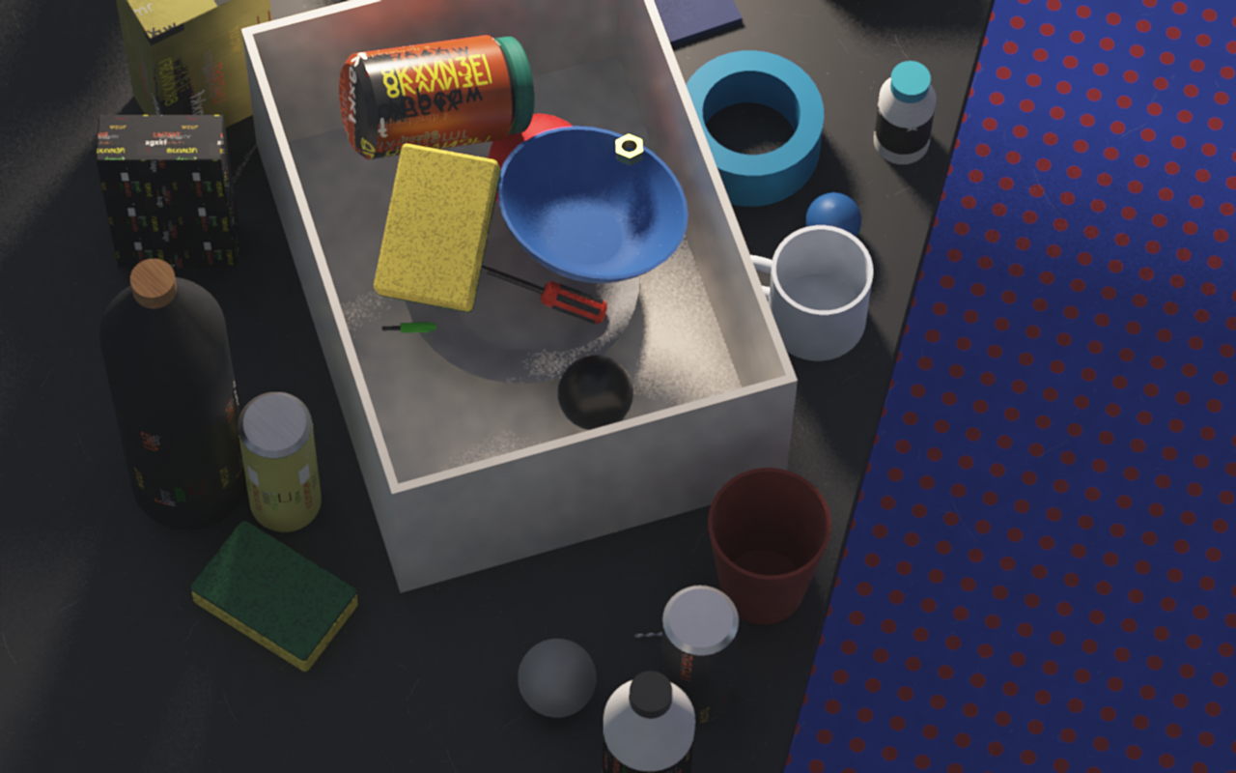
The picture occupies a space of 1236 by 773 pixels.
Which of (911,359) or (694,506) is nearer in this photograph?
(694,506)

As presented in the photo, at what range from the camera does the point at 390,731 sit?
9.561 ft

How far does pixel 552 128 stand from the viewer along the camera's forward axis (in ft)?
9.924

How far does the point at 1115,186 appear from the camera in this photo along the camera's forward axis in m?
4.071

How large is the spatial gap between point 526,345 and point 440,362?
0.067m

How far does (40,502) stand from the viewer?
299.4 centimetres

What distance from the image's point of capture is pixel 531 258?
10.122ft

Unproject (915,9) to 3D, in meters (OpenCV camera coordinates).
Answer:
(0.237, -0.300, 3.201)

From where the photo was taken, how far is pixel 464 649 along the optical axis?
2944 millimetres

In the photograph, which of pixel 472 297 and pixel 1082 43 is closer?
pixel 472 297

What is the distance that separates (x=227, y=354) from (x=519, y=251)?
1.134ft

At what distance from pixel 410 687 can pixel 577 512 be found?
0.176 metres

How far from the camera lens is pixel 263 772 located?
114.12 inches

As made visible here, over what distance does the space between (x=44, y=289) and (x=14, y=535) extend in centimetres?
20.8

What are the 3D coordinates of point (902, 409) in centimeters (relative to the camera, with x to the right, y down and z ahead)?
(28.0, 2.2, 395.4)

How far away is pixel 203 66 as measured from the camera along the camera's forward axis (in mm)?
3050
